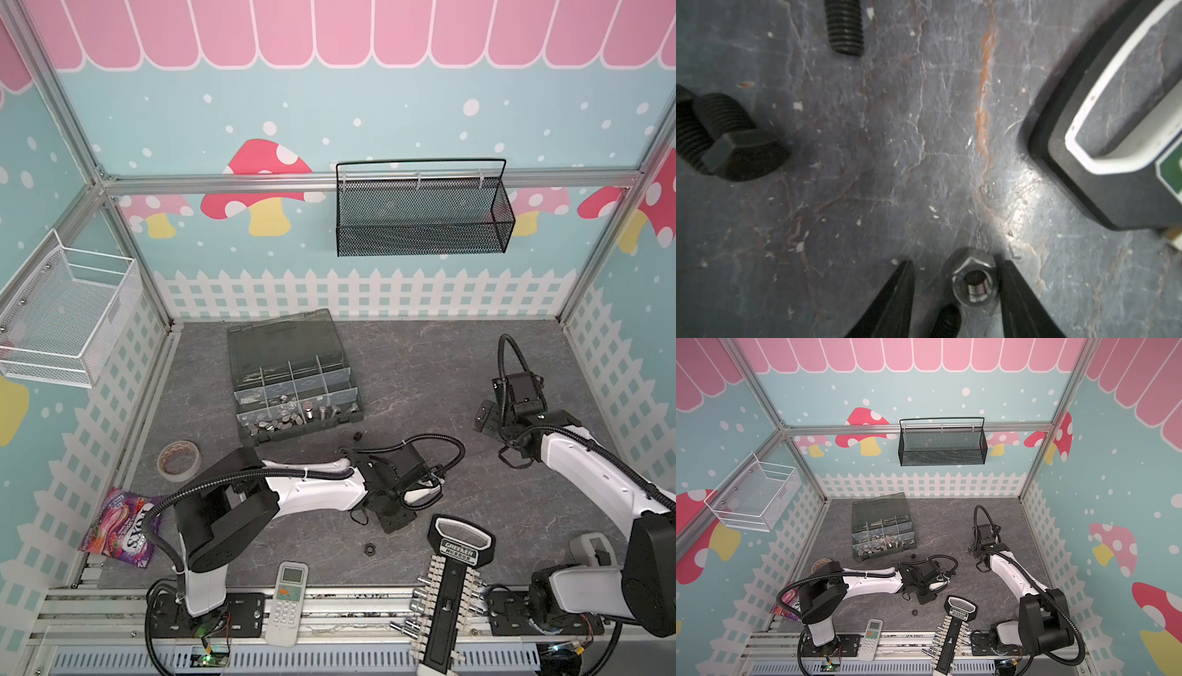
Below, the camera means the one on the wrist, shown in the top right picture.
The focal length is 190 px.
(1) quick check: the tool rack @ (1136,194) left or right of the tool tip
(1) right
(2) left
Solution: (1)
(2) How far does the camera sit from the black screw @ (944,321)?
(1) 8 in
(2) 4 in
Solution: (2)
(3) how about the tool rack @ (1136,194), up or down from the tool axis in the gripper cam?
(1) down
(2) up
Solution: (2)
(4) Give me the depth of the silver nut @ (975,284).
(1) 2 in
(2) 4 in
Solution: (2)
